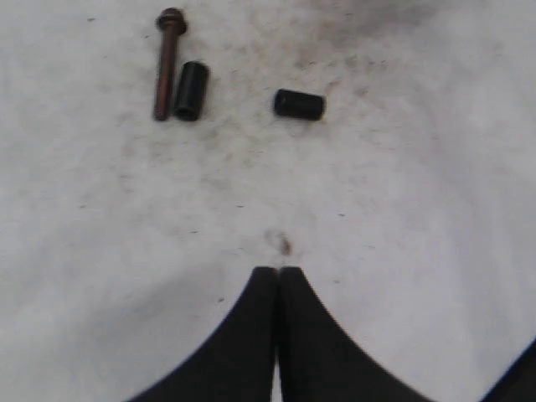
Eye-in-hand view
> Could you tell me the width of the short black metal sleeve seen at (188, 100)?
About 0.7 inches.
> What depth would a depth sensor at the camera report for the copper bolt?
About 10.9 inches.
